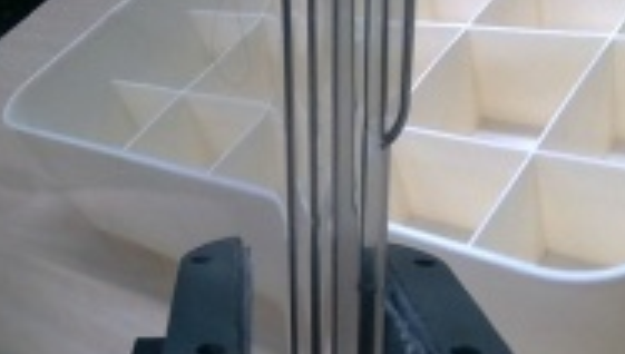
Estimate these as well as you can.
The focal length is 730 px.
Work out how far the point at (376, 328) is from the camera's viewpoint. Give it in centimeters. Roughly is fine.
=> 9 centimeters.
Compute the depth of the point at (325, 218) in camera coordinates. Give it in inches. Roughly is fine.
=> 3 inches.
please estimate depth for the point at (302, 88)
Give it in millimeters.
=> 78 millimeters.
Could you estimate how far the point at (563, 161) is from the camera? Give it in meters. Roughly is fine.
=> 0.24 meters.
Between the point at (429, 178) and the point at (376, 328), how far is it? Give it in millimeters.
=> 197 millimeters.
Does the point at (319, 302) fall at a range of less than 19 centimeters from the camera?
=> Yes.
